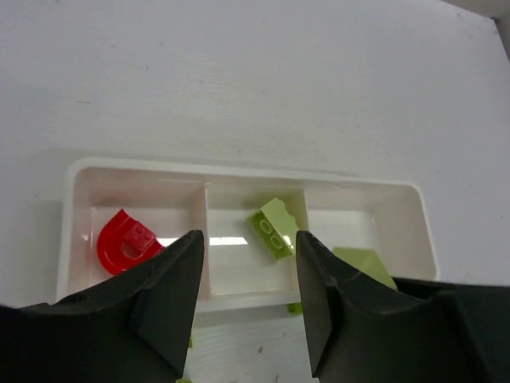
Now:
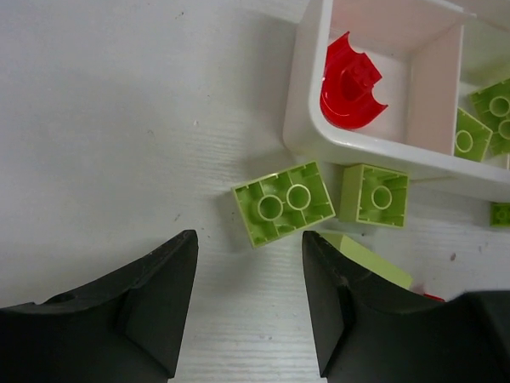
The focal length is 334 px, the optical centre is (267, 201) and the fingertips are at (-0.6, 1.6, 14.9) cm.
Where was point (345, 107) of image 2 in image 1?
[131, 262]
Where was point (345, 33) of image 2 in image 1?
[119, 210]
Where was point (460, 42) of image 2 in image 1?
[205, 200]
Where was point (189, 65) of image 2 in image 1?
out of view
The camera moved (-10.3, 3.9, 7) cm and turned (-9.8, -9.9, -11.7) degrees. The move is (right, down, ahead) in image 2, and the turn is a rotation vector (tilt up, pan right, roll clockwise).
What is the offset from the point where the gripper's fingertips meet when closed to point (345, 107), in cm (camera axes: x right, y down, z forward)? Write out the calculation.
In image 1: (131, 262)
Lens distortion: small
Without the rotation = (131, 262) rotated by (9.8, 9.9, 11.7) degrees = (192, 182)
Disparity in x = 192 - 345 = -153 px
Pixels from centre = 192 - 267 = -75 px
Depth = (focal length * move right - pixels from centre * move ahead) / disparity = (334 * (-10.3) - (-75) * 7) / (-153) = (-3440.2 - (-525)) / (-153) = -2915.2 / (-153) = 19.1 cm
Right of the camera = (x - centre x) * depth / focal length = (345 - 267) * 19.1 / 334 = 4.5 cm
Down from the camera = (y - centre y) * depth / focal length = (107 - 201) * 19.1 / 334 = -5.4 cm
From the fingertips = (right, down, depth) - fingertips = (4.5, -5.4, 19.1) - (-0.6, 1.6, 14.9) = (5.1, -7.0, 4.2) cm
Between the fingers? no
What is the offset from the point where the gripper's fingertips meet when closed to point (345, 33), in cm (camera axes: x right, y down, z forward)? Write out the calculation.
In image 1: (119, 210)
Lens distortion: small
Without the rotation = (119, 210) rotated by (9.8, 9.9, 11.7) degrees = (189, 131)
Disparity in x = 189 - 345 = -156 px
Pixels from centre = 189 - 267 = -78 px
Depth = (focal length * move right - pixels from centre * move ahead) / disparity = (334 * (-10.3) - (-78) * 7) / (-156) = (-3440.2 - (-546)) / (-156) = -2894.2 / (-156) = 18.6 cm
Right of the camera = (x - centre x) * depth / focal length = (345 - 267) * 18.6 / 334 = 4.3 cm
Down from the camera = (y - centre y) * depth / focal length = (33 - 201) * 18.6 / 334 = -9.4 cm
From the fingertips = (right, down, depth) - fingertips = (4.3, -9.4, 18.6) - (-0.6, 1.6, 14.9) = (4.9, -11.0, 3.7) cm
Between the fingers? no
